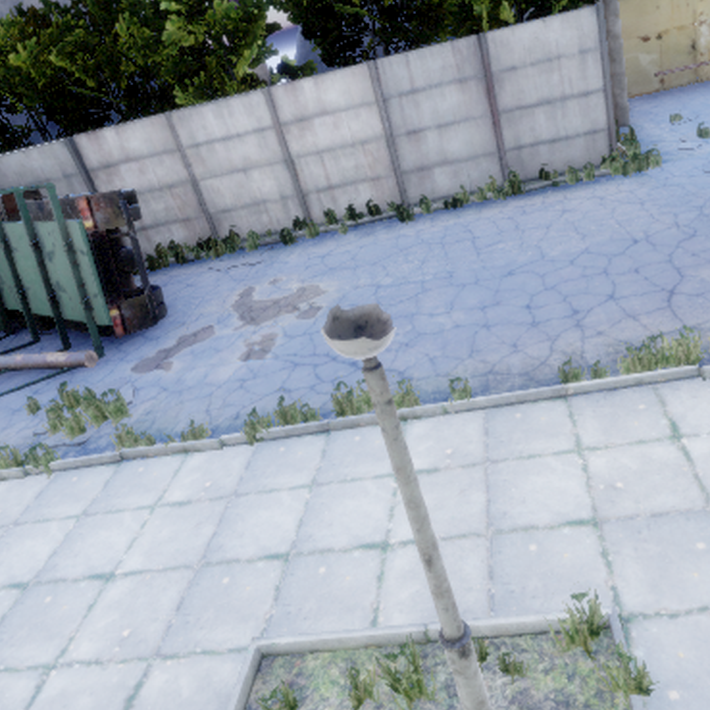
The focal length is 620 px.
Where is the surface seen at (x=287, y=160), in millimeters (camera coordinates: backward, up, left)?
(-16237, 5180, 1720)

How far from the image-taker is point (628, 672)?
3958 millimetres

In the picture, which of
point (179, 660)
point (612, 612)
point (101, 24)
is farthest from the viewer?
point (101, 24)

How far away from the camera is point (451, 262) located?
11997mm

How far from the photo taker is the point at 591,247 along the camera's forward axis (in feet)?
35.4

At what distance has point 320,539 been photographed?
6440mm

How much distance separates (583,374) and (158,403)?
6559mm

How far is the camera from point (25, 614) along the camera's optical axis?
683cm

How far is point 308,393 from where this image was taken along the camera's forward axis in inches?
358

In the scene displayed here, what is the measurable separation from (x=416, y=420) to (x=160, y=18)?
1521 centimetres

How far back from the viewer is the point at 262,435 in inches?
326

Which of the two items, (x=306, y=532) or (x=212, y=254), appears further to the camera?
(x=212, y=254)

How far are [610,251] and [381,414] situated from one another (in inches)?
357

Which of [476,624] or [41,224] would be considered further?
[41,224]

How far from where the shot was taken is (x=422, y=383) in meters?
8.42

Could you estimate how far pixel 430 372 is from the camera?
8.62 m

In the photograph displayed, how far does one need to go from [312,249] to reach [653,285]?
859 centimetres

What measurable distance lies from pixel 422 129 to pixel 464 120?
111 centimetres

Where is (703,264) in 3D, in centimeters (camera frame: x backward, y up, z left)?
(-904, 143, -546)

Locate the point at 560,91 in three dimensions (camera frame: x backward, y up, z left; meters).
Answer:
(-14.21, 6.47, -5.05)

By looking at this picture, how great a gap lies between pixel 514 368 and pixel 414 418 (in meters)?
1.54

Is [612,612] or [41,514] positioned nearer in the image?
[612,612]

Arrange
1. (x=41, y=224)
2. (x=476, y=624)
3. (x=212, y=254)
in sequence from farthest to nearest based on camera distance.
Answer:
(x=212, y=254) > (x=41, y=224) > (x=476, y=624)
